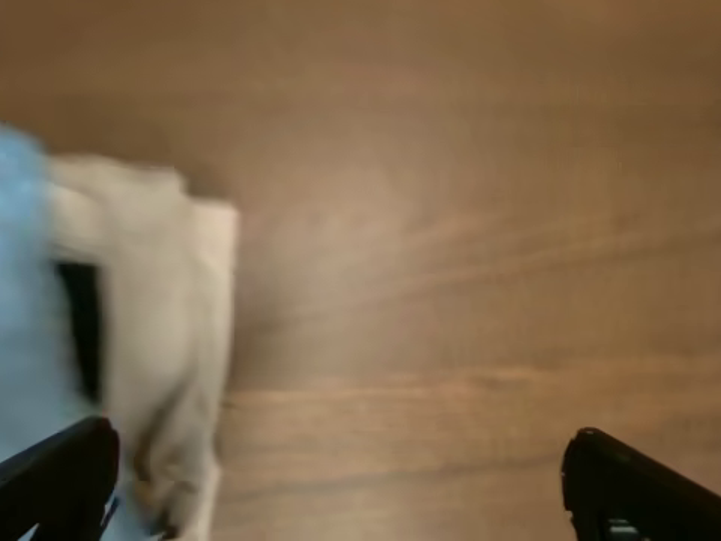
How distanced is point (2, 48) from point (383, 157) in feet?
0.878

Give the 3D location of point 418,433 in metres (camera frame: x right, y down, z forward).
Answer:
(0.044, 0.125, 0.374)

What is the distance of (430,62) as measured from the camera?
0.385 meters

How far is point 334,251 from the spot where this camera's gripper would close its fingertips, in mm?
271

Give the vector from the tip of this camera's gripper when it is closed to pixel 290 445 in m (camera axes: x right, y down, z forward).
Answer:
(-0.046, 0.092, 0.254)

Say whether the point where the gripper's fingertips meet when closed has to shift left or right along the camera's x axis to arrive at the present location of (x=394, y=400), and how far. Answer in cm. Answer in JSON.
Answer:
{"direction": "right", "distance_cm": 3.0}

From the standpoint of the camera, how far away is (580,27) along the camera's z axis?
1.376 feet

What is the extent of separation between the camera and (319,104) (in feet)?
1.187

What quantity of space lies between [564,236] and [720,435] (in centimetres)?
23.6

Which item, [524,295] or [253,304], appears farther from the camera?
[524,295]

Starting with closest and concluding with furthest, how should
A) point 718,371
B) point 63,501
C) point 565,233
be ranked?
point 63,501 → point 565,233 → point 718,371

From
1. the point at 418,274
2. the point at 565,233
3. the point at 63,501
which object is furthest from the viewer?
the point at 565,233

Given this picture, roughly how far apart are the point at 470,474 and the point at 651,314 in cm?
21.0

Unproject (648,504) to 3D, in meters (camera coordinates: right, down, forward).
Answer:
(0.042, 0.034, 0.072)

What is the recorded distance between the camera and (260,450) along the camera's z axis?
0.344 meters

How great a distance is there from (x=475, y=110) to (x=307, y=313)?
8.25 inches

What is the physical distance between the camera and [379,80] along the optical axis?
37.4cm

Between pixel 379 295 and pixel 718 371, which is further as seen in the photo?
pixel 718 371

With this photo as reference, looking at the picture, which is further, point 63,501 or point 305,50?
point 305,50

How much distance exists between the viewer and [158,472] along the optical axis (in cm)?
31.7

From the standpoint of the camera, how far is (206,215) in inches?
13.24

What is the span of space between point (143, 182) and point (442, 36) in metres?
0.254

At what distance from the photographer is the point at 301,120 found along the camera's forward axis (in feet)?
1.175

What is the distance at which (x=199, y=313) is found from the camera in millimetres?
331

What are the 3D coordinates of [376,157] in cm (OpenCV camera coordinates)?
(1.2, -8.6, 37.2)

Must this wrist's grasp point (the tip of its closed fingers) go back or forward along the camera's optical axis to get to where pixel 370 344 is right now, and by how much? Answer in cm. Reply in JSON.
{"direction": "forward", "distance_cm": 27.1}

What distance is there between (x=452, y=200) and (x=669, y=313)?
0.224 metres
